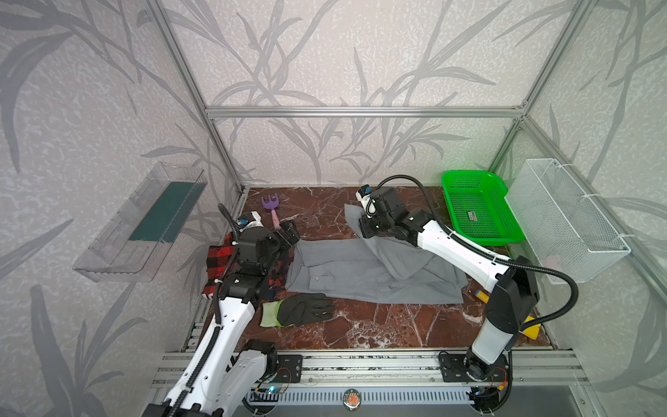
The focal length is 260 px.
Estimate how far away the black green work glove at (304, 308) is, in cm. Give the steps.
Edges: (276, 312), (332, 303)
Actual span: about 19.3 cm
Apparent span = sqrt((332 - 276)^2 + (312 - 303)^2) = 57 px
Distance from the camera = focal length * actual span / apparent span = 260 * 19.3 / 57 = 88.0 cm
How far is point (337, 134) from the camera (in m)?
1.077
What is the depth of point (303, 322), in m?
0.840
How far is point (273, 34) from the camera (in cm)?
79.8
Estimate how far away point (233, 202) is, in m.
1.249
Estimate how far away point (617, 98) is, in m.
0.659
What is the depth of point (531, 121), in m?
0.956
